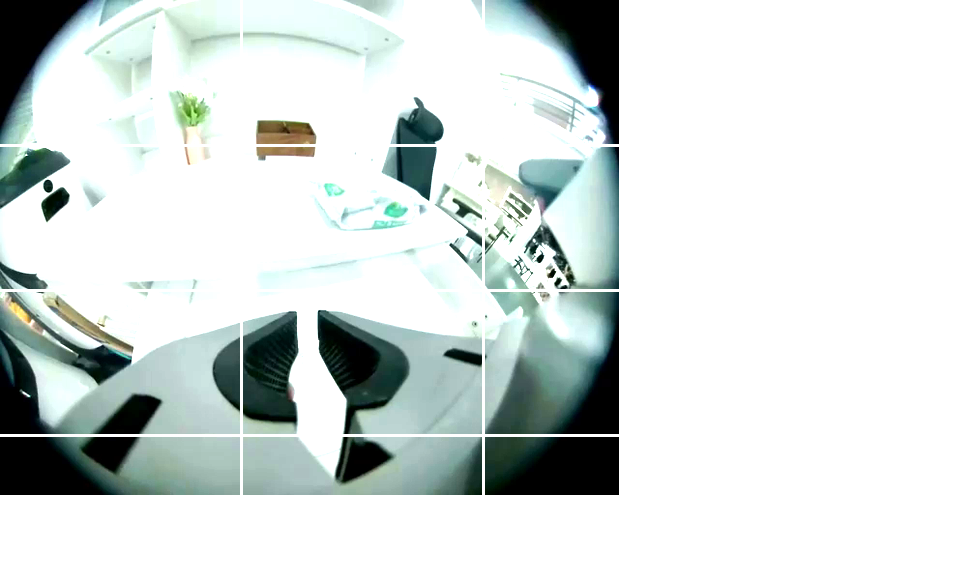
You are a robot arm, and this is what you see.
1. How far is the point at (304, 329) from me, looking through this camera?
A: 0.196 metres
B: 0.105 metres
A: 0.196 metres
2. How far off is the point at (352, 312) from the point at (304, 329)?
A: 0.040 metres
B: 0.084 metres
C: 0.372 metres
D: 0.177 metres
B: 0.084 metres
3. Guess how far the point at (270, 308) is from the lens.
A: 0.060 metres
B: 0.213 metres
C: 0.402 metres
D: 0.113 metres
B: 0.213 metres
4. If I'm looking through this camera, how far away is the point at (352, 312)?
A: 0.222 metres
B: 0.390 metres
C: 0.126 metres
A: 0.222 metres
